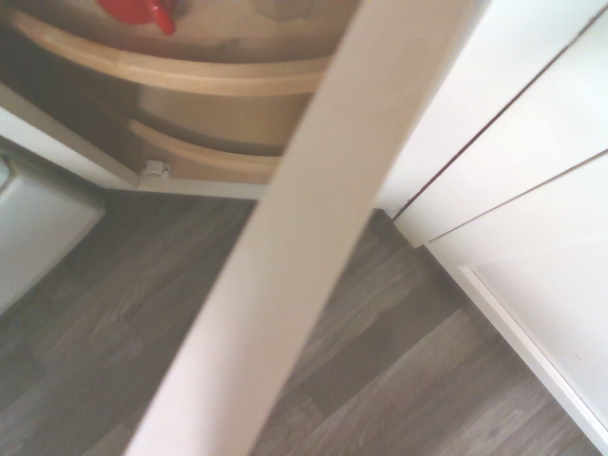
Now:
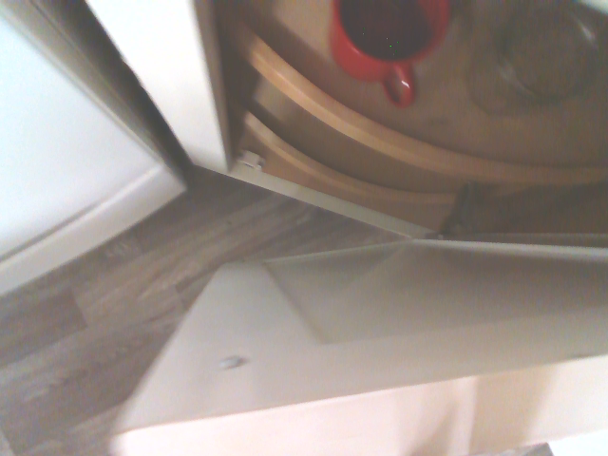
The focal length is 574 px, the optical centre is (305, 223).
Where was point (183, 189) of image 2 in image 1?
[93, 211]
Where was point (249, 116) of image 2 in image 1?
[132, 122]
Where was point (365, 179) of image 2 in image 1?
[266, 155]
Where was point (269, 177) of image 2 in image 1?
[179, 180]
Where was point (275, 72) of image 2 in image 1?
[43, 35]
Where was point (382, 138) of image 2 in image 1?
[159, 68]
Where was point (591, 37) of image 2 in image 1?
out of view
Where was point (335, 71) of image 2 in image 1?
[111, 22]
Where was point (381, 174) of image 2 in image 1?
[281, 146]
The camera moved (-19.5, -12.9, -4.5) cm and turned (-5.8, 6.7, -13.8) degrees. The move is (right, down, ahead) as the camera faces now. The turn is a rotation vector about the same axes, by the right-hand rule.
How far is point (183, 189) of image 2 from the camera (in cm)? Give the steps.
Match in image 1: (93, 211)
Lens distortion: small
Corrected for the turn = (93, 211) rotated by (5.8, -6.7, 13.8) degrees = (27, 89)
Shift in x = 27 - 183 = -156 px
Pixels from centre = 27 - 305 = -278 px
Depth = (focal length * move right - pixels from centre * move ahead) / shift = (574 * (-19.5) - (-278) * (-4.5)) / (-156) = (-11193 - 1251) / (-156) = -12444 / (-156) = 79.8 cm
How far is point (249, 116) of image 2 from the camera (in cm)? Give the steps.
Match in image 1: (132, 122)
Lens distortion: small
Corrected for the turn = (132, 122) rotated by (5.8, -6.7, 13.8) degrees = (89, 6)
Shift in x = 89 - 249 = -160 px
Pixels from centre = 89 - 305 = -216 px
Depth = (focal length * move right - pixels from centre * move ahead) / shift = (574 * (-19.5) - (-216) * (-4.5)) / (-160) = (-11193 - 972) / (-160) = -12165 / (-160) = 76.0 cm
